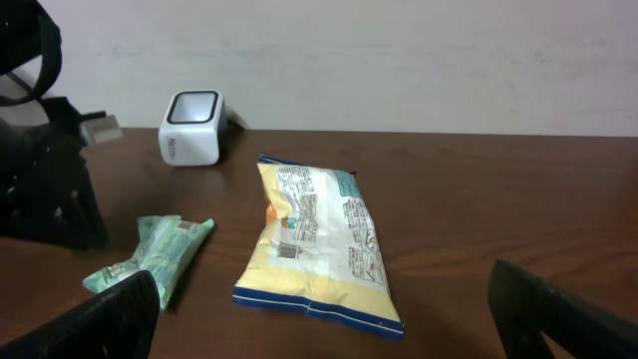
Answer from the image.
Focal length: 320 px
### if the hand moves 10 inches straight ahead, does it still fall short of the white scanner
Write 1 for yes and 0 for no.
1

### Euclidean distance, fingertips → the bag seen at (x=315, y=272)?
6.2 inches

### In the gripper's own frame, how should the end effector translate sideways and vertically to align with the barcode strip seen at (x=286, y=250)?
1.0 inches to the left; 3.7 inches down

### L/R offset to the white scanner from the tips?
7.3 inches to the left

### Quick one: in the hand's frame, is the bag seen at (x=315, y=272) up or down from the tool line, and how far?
3.8 inches down

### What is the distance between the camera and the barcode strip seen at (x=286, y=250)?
10.4 inches

